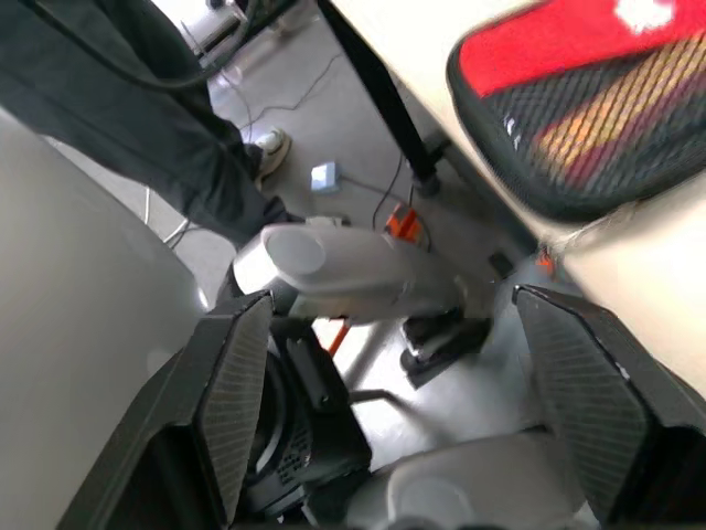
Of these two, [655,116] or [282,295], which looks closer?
[655,116]

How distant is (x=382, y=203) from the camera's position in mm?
1135

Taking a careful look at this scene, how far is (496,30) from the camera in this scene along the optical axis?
209 mm

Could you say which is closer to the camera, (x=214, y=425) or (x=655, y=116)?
(x=214, y=425)

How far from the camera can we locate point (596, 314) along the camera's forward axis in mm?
79

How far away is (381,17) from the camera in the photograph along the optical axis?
276mm

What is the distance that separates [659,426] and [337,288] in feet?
1.126

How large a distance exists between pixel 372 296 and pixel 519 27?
29.8 cm

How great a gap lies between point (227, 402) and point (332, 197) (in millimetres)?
1147

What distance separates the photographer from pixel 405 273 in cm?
51.2

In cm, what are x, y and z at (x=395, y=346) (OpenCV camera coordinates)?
(10.7, 17.7, 94.2)

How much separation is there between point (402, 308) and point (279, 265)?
0.220 metres

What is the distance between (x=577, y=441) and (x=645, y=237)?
13.2 centimetres

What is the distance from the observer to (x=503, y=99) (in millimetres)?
197

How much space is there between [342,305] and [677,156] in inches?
11.86

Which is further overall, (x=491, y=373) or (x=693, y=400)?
(x=491, y=373)

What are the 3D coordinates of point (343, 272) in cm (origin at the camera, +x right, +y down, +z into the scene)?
(-0.3, 0.7, 41.5)

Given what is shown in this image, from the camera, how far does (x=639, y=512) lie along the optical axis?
0.066 meters

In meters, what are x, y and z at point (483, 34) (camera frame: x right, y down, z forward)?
(0.068, -0.113, 0.211)

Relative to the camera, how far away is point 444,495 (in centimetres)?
28.9

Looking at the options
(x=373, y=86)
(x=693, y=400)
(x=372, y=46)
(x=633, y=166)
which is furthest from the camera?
(x=373, y=86)

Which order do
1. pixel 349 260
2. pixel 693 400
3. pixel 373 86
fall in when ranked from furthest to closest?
pixel 373 86
pixel 349 260
pixel 693 400

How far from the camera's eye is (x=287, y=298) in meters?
0.359
